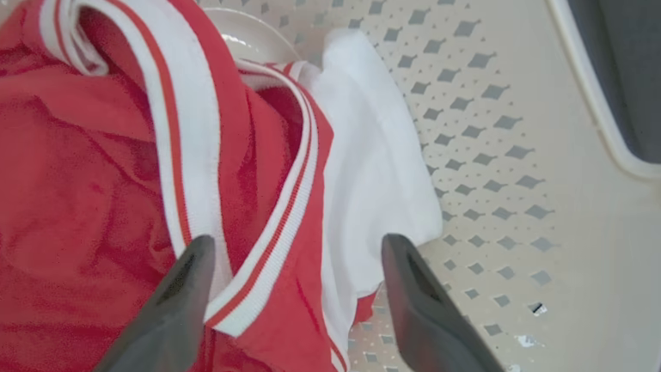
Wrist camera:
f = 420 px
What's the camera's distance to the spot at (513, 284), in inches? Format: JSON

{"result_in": 6.1}

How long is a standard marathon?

About 42.2 kilometres

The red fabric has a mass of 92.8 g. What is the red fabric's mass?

The red fabric has a mass of 92.8 g.

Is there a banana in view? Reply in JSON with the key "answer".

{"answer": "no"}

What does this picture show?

A gripper's two blurry fingers are over red fabric with white-and-red striped trim and a white cloth, lying on a pale surface perforated with diamond-shaped holes.

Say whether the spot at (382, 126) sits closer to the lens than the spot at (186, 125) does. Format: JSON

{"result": false}

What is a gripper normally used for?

Grasping and holding things

